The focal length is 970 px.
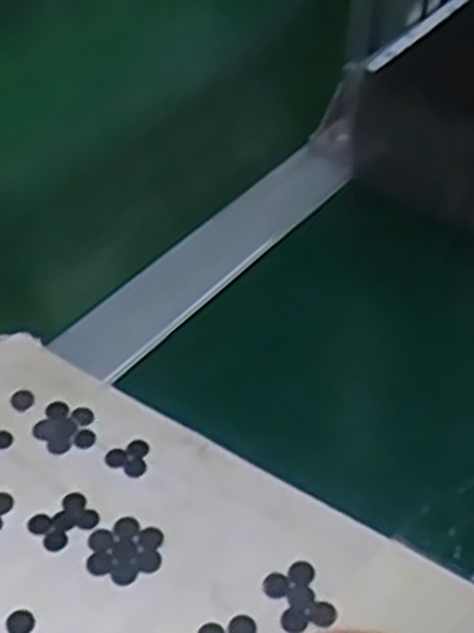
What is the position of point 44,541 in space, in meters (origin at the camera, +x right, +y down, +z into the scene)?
(-0.076, 0.088, 0.377)

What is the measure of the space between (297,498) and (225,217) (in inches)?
11.20

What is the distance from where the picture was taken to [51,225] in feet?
6.783

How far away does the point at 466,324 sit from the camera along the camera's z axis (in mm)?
524

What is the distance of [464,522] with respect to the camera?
389mm

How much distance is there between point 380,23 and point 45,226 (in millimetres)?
1564

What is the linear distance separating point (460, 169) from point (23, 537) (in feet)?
0.990

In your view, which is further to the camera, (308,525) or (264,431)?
(264,431)

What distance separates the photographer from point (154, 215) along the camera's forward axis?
2040 mm

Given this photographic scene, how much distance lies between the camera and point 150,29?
1800 mm

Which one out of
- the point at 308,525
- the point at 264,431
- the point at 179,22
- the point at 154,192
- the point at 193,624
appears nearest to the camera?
the point at 193,624

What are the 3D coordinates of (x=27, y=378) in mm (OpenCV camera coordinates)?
(-95, 28, 440)

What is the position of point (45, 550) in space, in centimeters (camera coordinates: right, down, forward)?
(-7.4, 9.1, 37.4)

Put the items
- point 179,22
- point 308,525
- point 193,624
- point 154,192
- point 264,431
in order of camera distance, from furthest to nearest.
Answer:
1. point 154,192
2. point 179,22
3. point 264,431
4. point 308,525
5. point 193,624

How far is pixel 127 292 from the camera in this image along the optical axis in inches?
27.01

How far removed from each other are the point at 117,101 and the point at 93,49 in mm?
111

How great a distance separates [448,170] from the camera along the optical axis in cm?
53.0

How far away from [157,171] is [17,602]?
1.673 meters

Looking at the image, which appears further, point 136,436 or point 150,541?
point 136,436

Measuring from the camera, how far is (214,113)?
6.128 ft

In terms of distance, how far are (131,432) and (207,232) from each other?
0.256 metres

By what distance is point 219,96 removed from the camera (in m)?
1.847

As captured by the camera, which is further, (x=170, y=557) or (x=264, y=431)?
(x=264, y=431)
